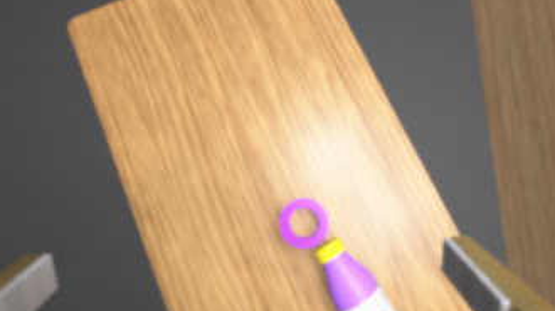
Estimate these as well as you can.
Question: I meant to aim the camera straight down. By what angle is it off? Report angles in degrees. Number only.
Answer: 10

